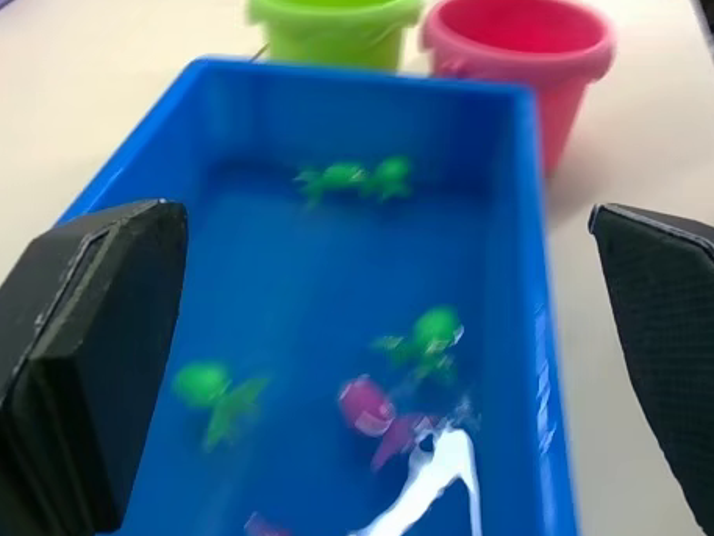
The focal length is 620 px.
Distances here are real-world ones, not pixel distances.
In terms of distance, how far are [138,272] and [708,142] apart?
1.444 ft

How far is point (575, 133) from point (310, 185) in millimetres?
194

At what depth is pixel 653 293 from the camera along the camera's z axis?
8.1 centimetres

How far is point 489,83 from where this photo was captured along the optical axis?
0.311 m

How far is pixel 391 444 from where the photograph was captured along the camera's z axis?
220mm

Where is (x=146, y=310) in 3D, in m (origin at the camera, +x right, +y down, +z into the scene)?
(-0.027, 0.005, 0.076)

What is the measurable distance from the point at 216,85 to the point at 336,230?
10.4cm

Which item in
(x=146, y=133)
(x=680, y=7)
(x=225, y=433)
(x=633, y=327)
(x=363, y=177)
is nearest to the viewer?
(x=633, y=327)

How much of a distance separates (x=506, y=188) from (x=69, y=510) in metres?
0.239

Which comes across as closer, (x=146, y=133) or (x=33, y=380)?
(x=33, y=380)

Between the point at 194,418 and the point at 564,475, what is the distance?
132 mm

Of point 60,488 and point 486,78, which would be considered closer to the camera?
point 60,488

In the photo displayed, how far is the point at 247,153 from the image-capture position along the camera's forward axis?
350mm

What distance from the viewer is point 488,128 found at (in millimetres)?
317

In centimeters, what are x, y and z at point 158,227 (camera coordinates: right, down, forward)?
(-2.7, -0.6, 8.2)

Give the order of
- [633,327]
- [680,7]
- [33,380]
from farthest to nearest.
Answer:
[680,7]
[633,327]
[33,380]

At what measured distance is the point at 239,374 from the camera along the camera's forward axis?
0.788 ft

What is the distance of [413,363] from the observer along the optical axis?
245 millimetres

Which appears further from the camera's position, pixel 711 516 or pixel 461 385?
pixel 461 385

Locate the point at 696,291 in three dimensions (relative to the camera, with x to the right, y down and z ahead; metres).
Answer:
(0.040, 0.003, 0.071)

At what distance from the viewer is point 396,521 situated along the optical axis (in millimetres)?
201

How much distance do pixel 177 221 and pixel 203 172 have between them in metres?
0.255

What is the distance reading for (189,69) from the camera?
322 mm
